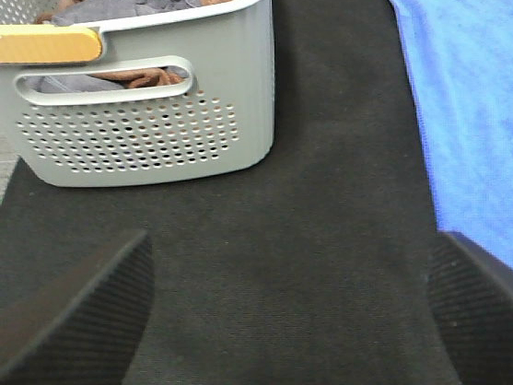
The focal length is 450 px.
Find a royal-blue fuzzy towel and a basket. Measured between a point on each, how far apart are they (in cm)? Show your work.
Royal-blue fuzzy towel: at (494, 25), depth ≈ 58.4 cm
Basket: at (204, 126), depth ≈ 37.6 cm
Gap across the image ≈ 35.7 cm
Depth gap = 58.4 - 37.6 = 20.8 cm
Distance = √(gap across the image² + depth gap²) = √(35.7² + 20.8²) = 41.3 cm
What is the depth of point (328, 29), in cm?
58.9
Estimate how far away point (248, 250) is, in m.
0.39
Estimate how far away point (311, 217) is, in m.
0.41
